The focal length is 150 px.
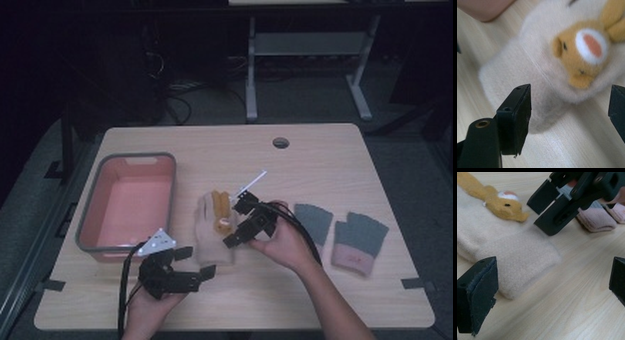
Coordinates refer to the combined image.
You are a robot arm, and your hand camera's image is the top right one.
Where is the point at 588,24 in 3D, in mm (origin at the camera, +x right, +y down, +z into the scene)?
(32, -40, 100)

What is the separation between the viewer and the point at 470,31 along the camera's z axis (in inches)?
8.32

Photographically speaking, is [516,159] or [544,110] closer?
[544,110]

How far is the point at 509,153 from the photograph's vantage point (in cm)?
7.2

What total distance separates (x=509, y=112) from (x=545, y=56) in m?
0.068

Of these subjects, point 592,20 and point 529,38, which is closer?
point 592,20

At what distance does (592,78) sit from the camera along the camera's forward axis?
0.344 feet

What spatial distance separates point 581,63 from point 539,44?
43 millimetres

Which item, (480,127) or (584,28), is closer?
(480,127)

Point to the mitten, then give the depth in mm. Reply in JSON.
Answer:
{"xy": [540, 63], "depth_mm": 126}

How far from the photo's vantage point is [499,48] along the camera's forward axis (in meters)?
0.187

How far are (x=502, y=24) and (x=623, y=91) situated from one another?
16.4 centimetres

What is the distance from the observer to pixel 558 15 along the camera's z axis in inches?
4.82

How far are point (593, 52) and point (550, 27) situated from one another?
0.157ft

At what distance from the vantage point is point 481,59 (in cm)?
19.4

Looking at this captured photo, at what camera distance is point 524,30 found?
5.24 inches

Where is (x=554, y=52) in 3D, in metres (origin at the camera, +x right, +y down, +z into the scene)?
(0.010, -0.022, 0.107)

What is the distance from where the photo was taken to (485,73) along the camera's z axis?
0.469ft
